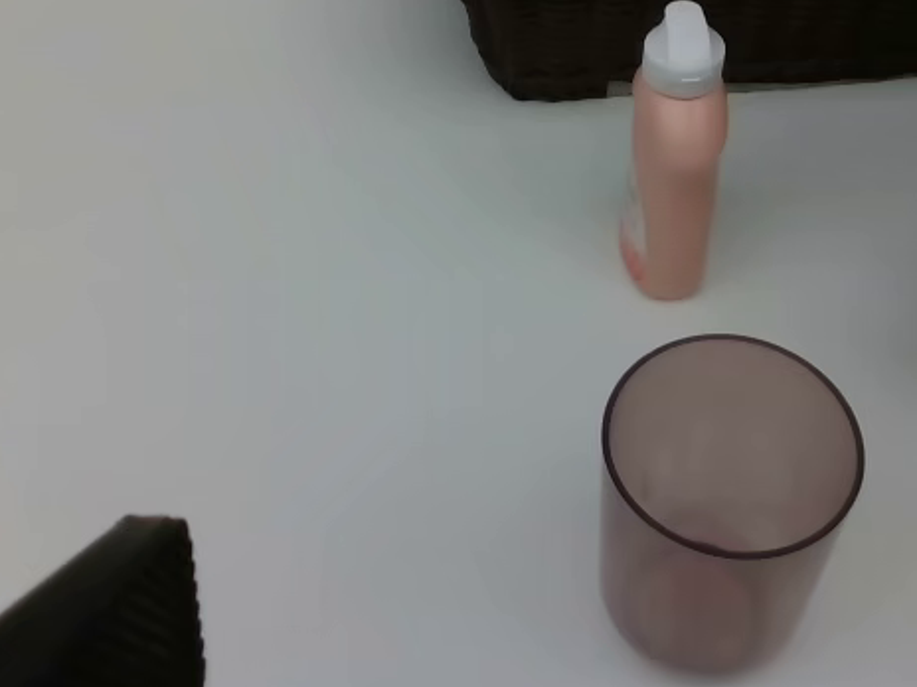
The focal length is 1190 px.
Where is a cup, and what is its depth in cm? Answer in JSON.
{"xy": [732, 445], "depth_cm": 36.9}
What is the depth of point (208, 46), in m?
0.568
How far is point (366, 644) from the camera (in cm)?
38.1
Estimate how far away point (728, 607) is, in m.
0.320
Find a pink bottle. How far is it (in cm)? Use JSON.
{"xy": [678, 91], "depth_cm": 40.7}
